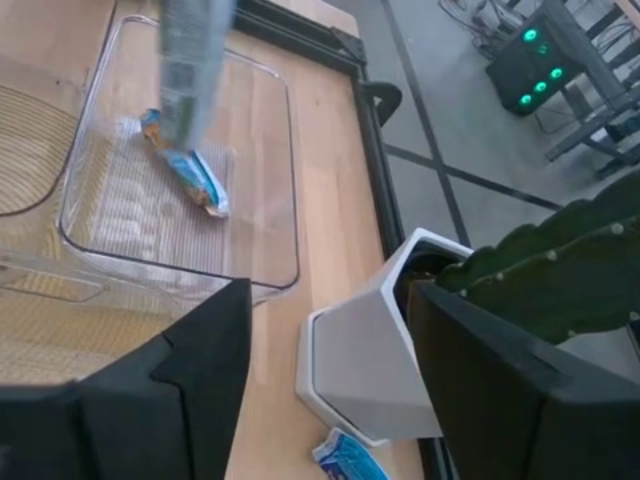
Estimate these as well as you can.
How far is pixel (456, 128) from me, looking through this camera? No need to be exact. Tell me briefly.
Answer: I'd estimate 2.7 m.
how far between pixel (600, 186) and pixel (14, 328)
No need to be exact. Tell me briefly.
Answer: roughly 3.9 m
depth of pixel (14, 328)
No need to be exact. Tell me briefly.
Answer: The depth is 0.3 m.
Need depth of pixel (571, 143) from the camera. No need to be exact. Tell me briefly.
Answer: Looks like 3.2 m.
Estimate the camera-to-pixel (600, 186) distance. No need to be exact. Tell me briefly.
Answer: I'd say 3.4 m.
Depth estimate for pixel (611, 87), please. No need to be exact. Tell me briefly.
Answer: Depth: 2.9 m.
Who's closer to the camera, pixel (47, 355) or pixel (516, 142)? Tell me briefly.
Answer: Pixel (47, 355) is closer to the camera.
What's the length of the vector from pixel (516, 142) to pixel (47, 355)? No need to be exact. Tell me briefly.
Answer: It comes to 3.3 m.
